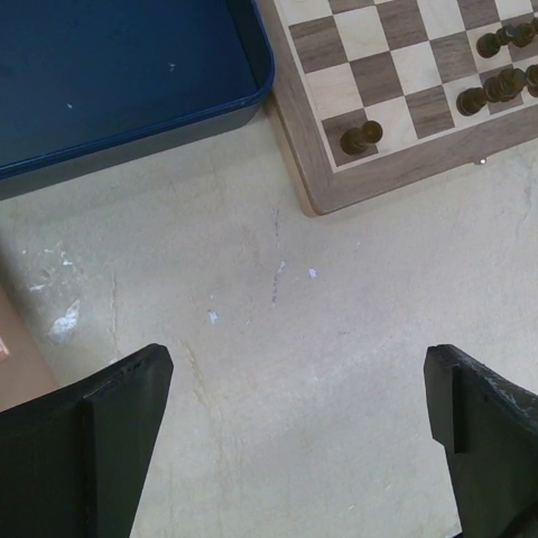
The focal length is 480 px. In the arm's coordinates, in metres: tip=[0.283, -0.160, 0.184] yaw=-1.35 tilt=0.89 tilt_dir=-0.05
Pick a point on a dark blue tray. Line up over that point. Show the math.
Dark blue tray: at (22, 92)
Going straight down, the gripper lands at: (232, 316)
Gap right in the picture ≈ -0.120 m
Gap up in the picture ≈ 0.127 m
Picture right, in the arm's axes = (cos(yaw), sin(yaw)) = (cos(-1.35), sin(-1.35)) = (0.219, -0.976)
Picture up, in the arm's axes = (-sin(yaw), cos(yaw)) = (0.976, 0.219)
Move = gap right × picture right + gap up × picture up = -0.120 × (0.219, -0.976) + 0.127 × (0.976, 0.219) = (0.098, 0.145) m
Target = tip + move = (0.283, -0.160) + (0.098, 0.145) = (0.381, -0.015) m
Length of the move = √(0.098² + 0.145²) = 0.175 m
Lined up already (within 0.02 m)? 0.175 ≥ 0.02, so no
